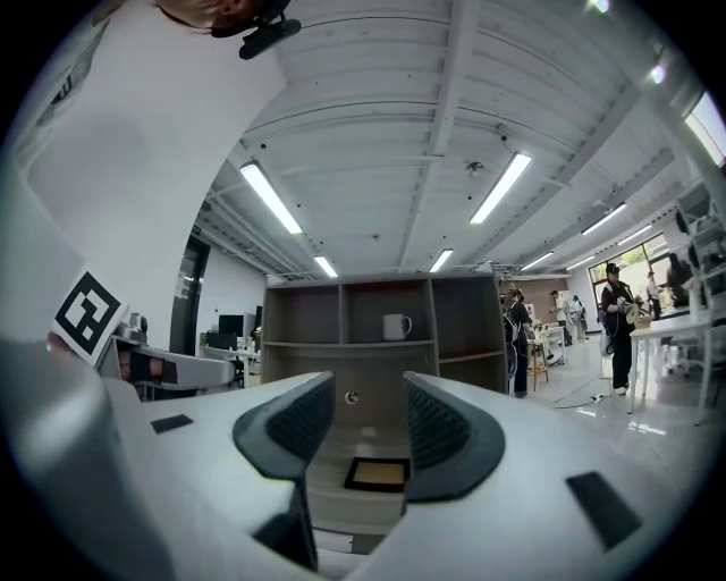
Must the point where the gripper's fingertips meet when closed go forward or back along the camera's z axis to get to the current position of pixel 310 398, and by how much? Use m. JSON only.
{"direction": "back", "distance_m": 0.030}

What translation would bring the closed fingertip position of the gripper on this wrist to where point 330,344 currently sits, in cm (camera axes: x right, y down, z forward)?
(-10.8, 13.3, 43.8)

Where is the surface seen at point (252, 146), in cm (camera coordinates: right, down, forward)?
(-121.6, -152.5, 131.9)

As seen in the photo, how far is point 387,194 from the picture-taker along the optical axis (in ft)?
7.360

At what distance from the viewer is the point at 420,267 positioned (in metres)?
4.640

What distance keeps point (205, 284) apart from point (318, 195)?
2.809m

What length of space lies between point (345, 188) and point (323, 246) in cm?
172.4

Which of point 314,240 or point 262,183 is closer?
point 262,183

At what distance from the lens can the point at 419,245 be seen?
368.9 cm

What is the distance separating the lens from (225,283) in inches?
123.94

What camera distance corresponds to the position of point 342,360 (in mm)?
652

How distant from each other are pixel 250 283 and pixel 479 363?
15.751ft

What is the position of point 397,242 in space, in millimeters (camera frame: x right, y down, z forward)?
(693, -993, 3564)

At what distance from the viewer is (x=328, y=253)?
398.3cm

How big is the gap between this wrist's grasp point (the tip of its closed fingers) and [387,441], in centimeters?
57.7

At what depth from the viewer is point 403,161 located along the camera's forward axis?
1704 mm

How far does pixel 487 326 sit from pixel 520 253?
493.2 centimetres

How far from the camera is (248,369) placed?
2216mm

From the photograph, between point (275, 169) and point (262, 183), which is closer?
point (262, 183)

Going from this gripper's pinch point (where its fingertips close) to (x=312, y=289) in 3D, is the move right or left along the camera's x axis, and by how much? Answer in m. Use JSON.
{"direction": "left", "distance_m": 0.203}

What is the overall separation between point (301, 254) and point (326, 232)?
3.984ft

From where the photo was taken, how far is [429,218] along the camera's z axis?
9.051ft

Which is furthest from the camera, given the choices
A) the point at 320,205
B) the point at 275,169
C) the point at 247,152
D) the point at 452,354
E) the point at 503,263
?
the point at 503,263

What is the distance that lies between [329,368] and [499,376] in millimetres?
650

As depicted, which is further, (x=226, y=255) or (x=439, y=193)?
(x=226, y=255)

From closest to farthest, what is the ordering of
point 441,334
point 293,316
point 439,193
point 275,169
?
point 441,334 → point 293,316 → point 275,169 → point 439,193

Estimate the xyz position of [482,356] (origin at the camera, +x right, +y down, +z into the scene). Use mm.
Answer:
(390, 228, 480)
